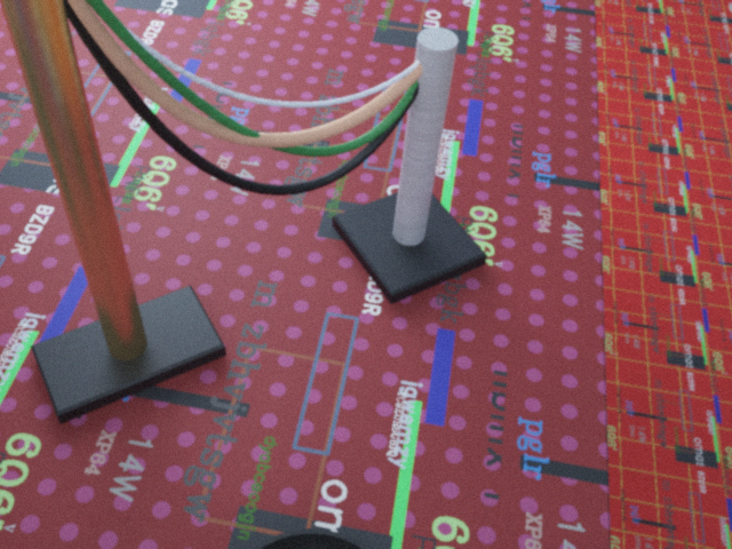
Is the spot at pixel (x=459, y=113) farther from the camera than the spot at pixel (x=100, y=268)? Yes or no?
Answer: yes
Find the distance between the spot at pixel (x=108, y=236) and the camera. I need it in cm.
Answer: 47.0 centimeters
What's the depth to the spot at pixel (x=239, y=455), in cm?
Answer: 53.6 centimeters
